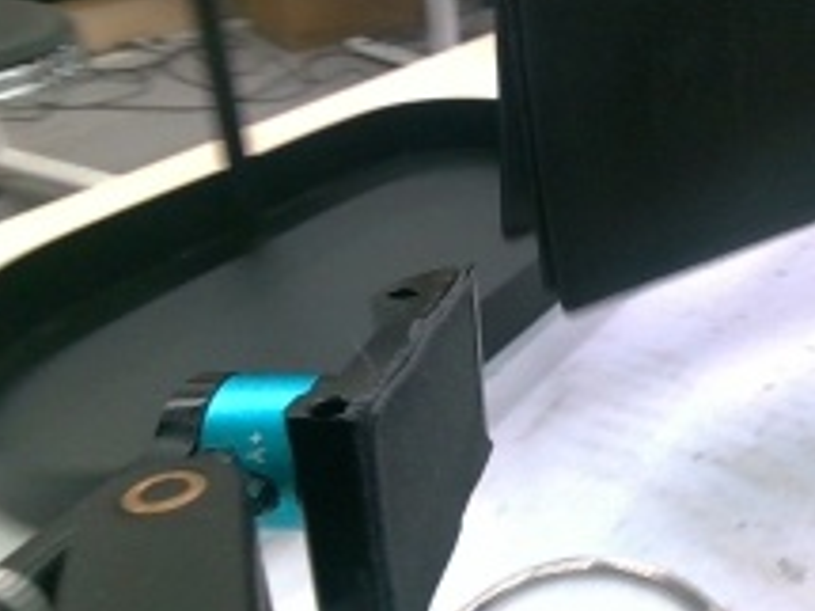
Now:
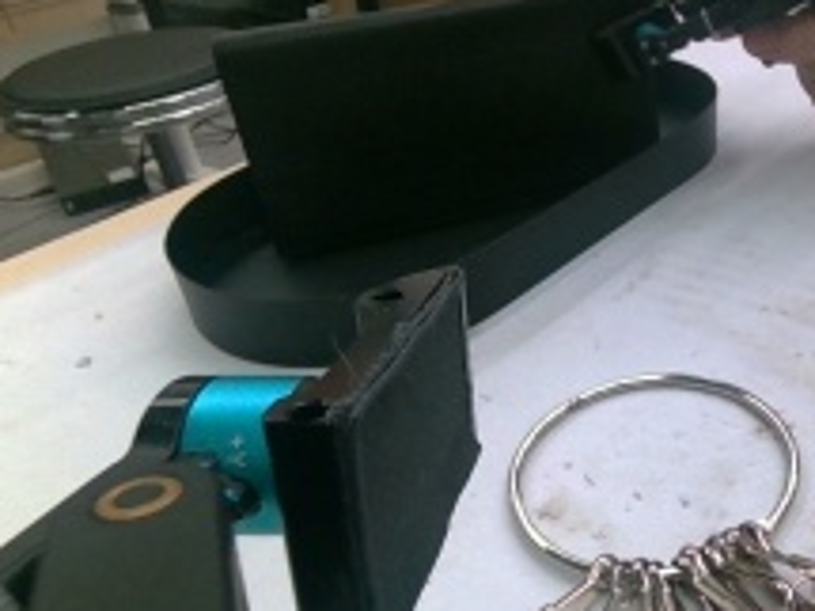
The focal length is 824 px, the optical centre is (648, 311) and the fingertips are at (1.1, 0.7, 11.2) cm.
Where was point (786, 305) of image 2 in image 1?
[721, 451]
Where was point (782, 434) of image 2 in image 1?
out of view
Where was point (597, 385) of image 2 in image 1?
[507, 578]
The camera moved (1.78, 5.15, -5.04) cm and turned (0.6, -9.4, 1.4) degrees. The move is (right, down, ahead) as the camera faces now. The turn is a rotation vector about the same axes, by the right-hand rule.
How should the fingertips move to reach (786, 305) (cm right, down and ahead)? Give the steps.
In image 1: (721, 451)
Lens distortion: small
With the camera's turn undone = (721, 451) rotated by (-0.6, 9.4, -1.4) degrees = (864, 461)
Shift in y = 461 − 305 = 156 px
Pixels from centre = 461 − 311 = 150 px
Depth = (focal length × move down − pixels from centre × move ahead) / shift = (824 × 5.15 − 150 × (-5.04)) / 156 = (4243.6 − (-756)) / 156 = 4999.6 / 156 = 32.0 cm
Right of the camera = (x − centre x) × depth / focal length = (786 − 648) × 32.0 / 824 = 5.4 cm
Down from the camera = (y − centre y) × depth / focal length = (305 − 311) × 32.0 / 824 = -0.2 cm
Offset = (right, down, depth) − fingertips = (5.4, -0.2, 32.0) − (1.1, 0.7, 11.2) = (4.3, -0.9, 20.8) cm
Between the fingers? no
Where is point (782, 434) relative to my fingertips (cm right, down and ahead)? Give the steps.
In image 1: out of view, so can't triangulate
Estimated depth ≈ 25.7 cm
Right of the camera = (x − centre x) × depth / focal length = (782 − 648) × 25.7 / 824 = 4.2 cm
Down from the camera = (y − centre y) × depth / focal length = (434 − 311) × 25.7 / 824 = 3.8 cm
Offset = (right, down, depth) − fingertips = (4.2, 3.8, 25.7) − (1.1, 0.7, 11.2) = (3.1, 3.1, 14.5) cm
Between the fingers? no
